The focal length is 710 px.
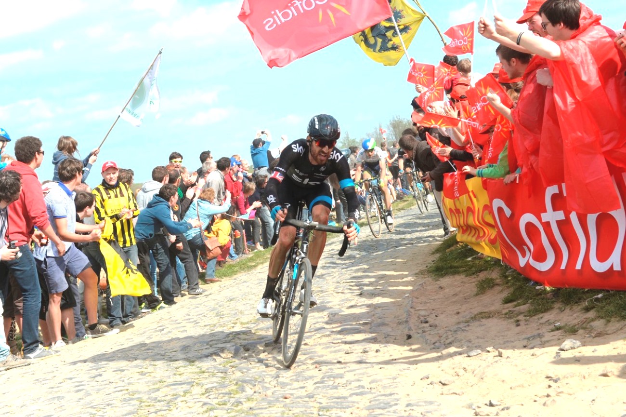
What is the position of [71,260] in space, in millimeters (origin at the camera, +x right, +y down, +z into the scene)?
(-3541, 763, 10461)

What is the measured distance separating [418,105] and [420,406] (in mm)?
7352

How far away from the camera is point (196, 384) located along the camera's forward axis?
258 inches

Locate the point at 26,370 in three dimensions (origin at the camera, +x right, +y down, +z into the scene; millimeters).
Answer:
(-3486, 1967, 8672)

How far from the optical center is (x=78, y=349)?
9.88 meters

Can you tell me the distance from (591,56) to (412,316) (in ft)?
11.9

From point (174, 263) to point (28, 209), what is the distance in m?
4.63

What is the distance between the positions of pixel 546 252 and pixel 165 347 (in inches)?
182

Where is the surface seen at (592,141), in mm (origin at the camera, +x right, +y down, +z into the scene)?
(2046, -494, 5223)

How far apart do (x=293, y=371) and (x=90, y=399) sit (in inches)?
73.8

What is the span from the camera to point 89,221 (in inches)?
455

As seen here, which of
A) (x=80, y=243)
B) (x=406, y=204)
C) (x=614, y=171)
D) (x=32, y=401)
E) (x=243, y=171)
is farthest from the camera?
(x=406, y=204)

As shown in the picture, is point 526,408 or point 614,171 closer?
point 526,408

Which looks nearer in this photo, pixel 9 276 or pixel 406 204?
pixel 9 276

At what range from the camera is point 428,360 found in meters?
6.20

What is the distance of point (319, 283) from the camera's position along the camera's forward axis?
11578 mm

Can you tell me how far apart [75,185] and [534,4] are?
273 inches

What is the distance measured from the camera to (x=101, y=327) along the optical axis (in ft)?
38.5

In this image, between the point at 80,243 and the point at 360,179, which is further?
the point at 360,179

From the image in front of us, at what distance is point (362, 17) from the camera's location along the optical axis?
34.0 ft

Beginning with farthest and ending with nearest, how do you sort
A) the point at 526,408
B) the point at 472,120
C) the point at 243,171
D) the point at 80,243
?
the point at 243,171, the point at 80,243, the point at 472,120, the point at 526,408

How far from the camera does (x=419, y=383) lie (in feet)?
18.4

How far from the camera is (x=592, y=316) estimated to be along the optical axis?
5848 mm
